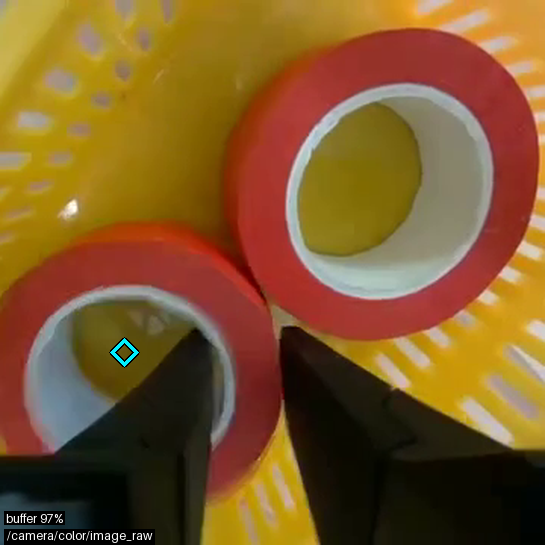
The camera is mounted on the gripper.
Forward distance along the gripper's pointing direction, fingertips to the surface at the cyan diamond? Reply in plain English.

1.6 centimeters from the fingertips.

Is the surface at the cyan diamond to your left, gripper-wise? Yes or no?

Yes.

